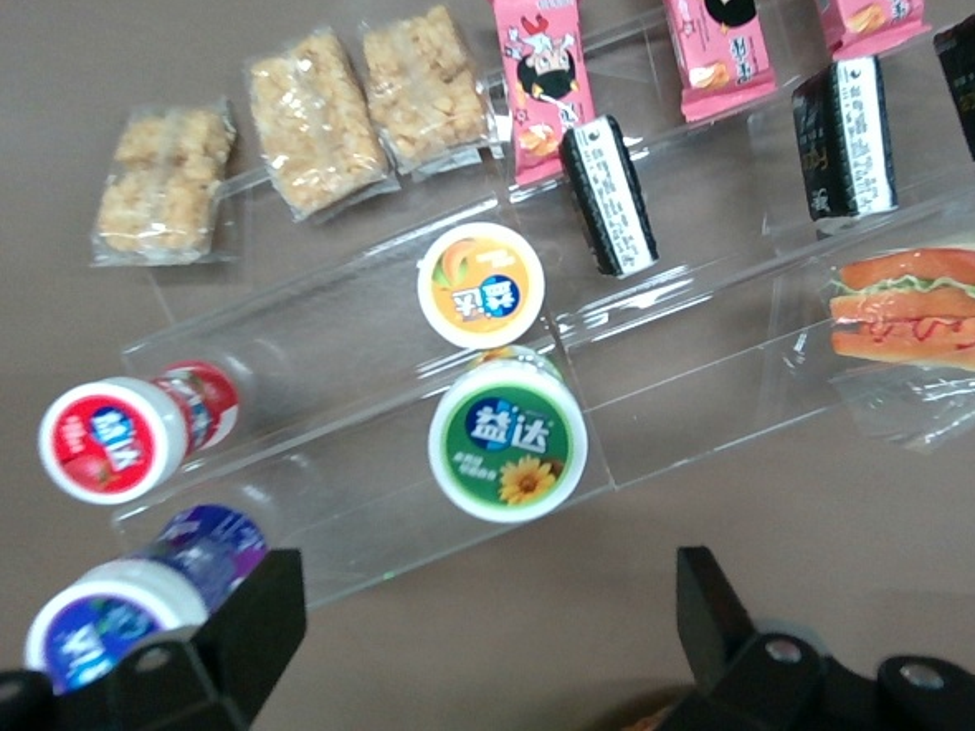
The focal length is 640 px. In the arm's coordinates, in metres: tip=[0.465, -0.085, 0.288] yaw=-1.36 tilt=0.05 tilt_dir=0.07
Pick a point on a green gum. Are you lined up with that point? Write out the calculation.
Green gum: at (508, 435)
Spot straight below the gripper: (507, 474)
Offset right in the picture: about 0.001 m
Offset up in the picture: about 0.014 m
Picture right, in the arm's axes = (cos(yaw), sin(yaw)) = (cos(-1.36), sin(-1.36)) = (0.209, -0.978)
Picture up, in the arm's axes = (-sin(yaw), cos(yaw)) = (0.978, 0.209)
Move = offset right * picture right + offset up * picture up = 0.001 * (0.209, -0.978) + 0.014 * (0.978, 0.209) = (0.014, 0.002) m
Goal = tip + move = (0.465, -0.085) + (0.014, 0.002) = (0.479, -0.083) m
Length of the move = sqrt(0.014^2 + 0.002^2) = 0.014 m
Lined up (within 0.02 m)? 0.014 < 0.02, so yes
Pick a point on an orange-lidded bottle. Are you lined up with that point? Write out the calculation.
Orange-lidded bottle: at (481, 285)
Spot straight below the gripper: (507, 474)
Offset right in the picture: about -0.013 m
Offset up in the picture: about 0.065 m
Picture right, in the arm's axes = (cos(yaw), sin(yaw)) = (cos(-1.36), sin(-1.36)) = (0.209, -0.978)
Picture up, in the arm's axes = (-sin(yaw), cos(yaw)) = (0.978, 0.209)
Move = offset right * picture right + offset up * picture up = -0.013 * (0.209, -0.978) + 0.065 * (0.978, 0.209) = (0.061, 0.026) m
Goal = tip + move = (0.465, -0.085) + (0.061, 0.026) = (0.526, -0.059) m
Length of the move = sqrt(0.061^2 + 0.026^2) = 0.066 m
Lined up (within 0.02 m)? 0.066 >= 0.02, so no
